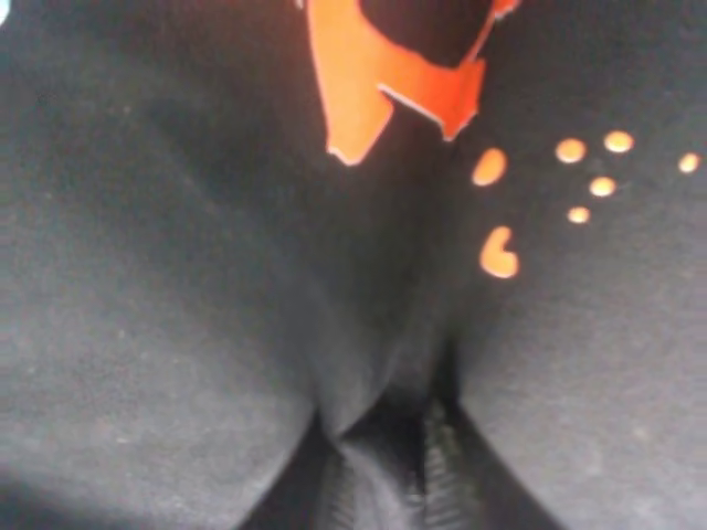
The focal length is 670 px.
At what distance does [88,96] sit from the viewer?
103 mm

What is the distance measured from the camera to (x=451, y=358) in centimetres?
12.1

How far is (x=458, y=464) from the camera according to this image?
9.7 cm

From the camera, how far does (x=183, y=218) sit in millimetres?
113

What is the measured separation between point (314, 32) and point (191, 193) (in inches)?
1.31

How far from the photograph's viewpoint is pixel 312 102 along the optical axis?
102 mm

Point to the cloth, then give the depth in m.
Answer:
(222,275), 0.117 m

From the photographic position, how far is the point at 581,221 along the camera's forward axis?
11.1 cm

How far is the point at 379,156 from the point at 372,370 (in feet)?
0.132

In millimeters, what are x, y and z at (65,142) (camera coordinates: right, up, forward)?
(-46, 20, 106)

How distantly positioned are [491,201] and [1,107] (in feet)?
0.253

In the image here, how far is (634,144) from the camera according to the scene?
0.104 metres

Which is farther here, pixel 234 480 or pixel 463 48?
pixel 234 480

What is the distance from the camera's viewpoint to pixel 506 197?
109 millimetres

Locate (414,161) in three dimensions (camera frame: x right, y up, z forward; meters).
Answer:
(0.009, 0.017, 0.105)

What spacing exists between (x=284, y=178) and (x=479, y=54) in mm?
36
